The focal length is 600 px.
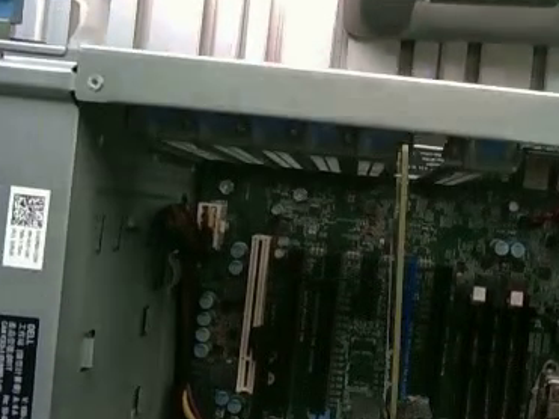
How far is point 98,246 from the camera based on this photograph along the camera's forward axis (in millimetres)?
227

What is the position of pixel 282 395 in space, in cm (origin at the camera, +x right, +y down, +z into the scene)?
(0.2, 10.5, 33.5)

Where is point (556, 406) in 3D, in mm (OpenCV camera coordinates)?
(154, 110, 310)

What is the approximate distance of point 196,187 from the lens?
34.2 cm

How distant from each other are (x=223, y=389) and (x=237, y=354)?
20 millimetres

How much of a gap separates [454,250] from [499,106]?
0.527 feet

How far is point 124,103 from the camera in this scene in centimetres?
19.3

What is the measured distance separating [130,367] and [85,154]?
11.0 cm

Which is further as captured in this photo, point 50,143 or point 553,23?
point 553,23

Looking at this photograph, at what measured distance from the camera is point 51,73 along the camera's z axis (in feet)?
0.642

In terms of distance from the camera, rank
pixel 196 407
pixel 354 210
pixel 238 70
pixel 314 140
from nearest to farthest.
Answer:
pixel 238 70, pixel 314 140, pixel 196 407, pixel 354 210

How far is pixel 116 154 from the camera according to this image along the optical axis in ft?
0.766

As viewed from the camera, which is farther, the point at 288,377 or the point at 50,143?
the point at 288,377

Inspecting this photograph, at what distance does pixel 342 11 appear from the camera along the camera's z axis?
0.350 m

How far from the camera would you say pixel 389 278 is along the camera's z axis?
329mm

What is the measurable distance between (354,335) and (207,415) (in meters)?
0.092

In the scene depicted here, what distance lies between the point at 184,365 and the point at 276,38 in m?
0.194

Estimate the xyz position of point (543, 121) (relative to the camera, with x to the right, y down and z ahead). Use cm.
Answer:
(8.2, -2.7, 17.5)

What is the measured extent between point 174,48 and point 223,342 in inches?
6.82

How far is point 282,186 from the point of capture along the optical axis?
0.338 m

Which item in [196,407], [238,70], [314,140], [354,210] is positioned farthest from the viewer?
[354,210]

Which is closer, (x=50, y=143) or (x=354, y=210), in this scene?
(x=50, y=143)

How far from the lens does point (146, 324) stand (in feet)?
0.949
